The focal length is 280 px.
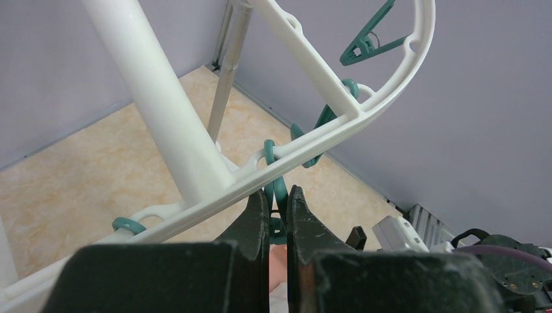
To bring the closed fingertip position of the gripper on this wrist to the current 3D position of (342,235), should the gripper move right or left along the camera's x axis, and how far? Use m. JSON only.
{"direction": "right", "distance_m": 0.144}

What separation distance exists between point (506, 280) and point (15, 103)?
0.670m

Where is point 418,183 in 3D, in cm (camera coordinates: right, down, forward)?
(38.0, 7.4, 77.3)

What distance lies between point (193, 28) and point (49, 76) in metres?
0.333

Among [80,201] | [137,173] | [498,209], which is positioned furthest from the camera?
[498,209]

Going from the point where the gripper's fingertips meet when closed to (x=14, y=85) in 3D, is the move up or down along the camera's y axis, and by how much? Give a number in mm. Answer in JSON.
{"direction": "up", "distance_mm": 125}

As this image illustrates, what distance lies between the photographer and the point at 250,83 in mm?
872

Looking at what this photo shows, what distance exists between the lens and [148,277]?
0.031 meters

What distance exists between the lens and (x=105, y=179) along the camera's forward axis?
0.519 metres

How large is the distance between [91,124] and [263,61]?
0.458 m

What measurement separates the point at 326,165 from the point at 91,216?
0.536 metres

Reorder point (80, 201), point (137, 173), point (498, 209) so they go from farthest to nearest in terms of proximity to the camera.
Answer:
point (498, 209) → point (137, 173) → point (80, 201)

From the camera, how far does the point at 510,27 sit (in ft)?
1.608

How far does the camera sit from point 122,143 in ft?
1.876

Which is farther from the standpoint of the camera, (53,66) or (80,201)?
(80,201)

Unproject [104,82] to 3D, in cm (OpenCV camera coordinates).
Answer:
(-34.8, -14.6, 55.1)

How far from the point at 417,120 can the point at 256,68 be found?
1.511 feet

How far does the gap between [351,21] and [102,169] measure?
23.55 inches

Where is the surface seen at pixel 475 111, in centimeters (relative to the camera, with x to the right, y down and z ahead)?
(41.7, -9.7, 59.6)

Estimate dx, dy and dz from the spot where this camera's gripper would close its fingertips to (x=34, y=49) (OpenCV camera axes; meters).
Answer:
(-0.358, -0.174, 0.256)

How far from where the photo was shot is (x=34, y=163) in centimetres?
48.8

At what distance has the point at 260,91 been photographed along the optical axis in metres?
0.874

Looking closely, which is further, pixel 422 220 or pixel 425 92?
pixel 422 220

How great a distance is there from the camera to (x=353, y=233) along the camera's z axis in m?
0.350

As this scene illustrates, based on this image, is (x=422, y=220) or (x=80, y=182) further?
(x=422, y=220)

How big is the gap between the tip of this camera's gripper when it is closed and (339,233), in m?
0.545

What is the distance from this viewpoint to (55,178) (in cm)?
48.6
